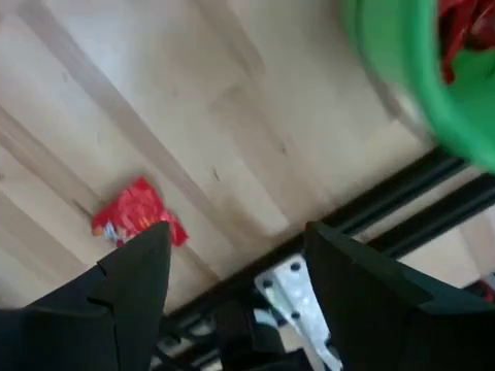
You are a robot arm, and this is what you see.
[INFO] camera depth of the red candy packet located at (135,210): 27 centimeters
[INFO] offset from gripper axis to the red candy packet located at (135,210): left 8 centimeters, down 6 centimeters
